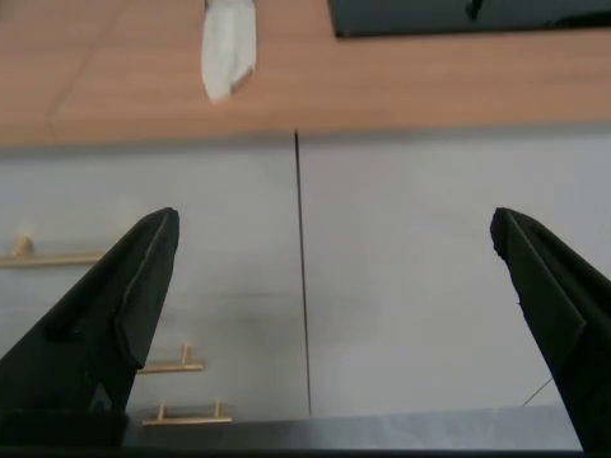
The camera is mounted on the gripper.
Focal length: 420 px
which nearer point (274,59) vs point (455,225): point (274,59)
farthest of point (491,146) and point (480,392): point (480,392)
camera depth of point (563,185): 39 cm
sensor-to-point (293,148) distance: 35 cm
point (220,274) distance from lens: 51 cm
